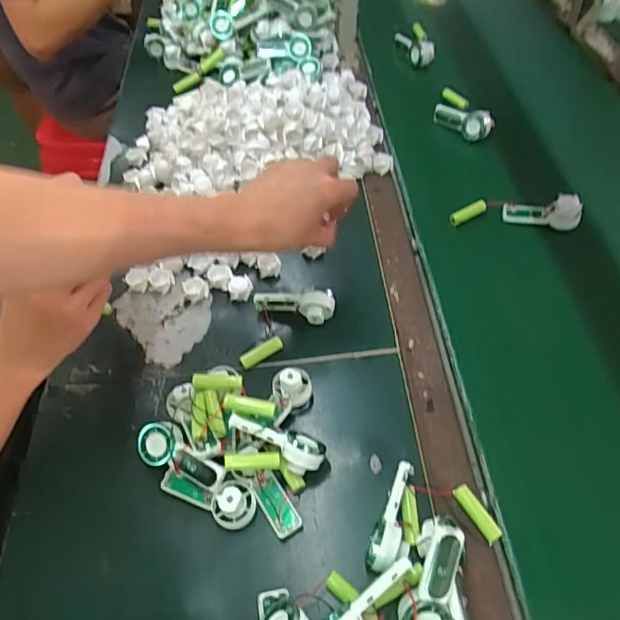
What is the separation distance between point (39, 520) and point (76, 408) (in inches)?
4.61

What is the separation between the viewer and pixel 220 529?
468 millimetres

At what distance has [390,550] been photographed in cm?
41.1

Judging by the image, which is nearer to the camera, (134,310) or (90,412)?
(90,412)

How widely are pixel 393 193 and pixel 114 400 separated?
1.524 feet

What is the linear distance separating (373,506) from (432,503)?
2.13 inches

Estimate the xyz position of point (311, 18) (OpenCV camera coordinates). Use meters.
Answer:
(0.002, -0.523, 0.902)

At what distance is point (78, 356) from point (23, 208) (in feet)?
1.04

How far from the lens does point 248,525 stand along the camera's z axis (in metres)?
0.47

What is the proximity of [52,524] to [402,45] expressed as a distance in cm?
98.2

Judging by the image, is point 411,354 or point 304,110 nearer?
point 411,354

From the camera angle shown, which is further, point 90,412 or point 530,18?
point 530,18

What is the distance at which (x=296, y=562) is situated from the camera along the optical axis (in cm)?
44.7

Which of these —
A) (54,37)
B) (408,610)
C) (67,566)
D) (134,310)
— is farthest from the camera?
(54,37)

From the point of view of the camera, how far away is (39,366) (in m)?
0.46

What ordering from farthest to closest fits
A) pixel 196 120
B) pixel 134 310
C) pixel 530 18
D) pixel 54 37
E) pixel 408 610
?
1. pixel 530 18
2. pixel 54 37
3. pixel 196 120
4. pixel 134 310
5. pixel 408 610

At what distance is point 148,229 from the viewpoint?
15.11 inches

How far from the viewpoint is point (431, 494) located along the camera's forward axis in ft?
1.51

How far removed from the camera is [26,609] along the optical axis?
491mm

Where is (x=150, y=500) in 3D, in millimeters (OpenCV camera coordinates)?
(-162, 194, 514)

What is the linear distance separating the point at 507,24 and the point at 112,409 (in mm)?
1281

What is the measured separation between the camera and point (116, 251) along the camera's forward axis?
0.37 m

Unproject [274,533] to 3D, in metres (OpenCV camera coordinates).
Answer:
(-0.032, 0.205, 0.462)
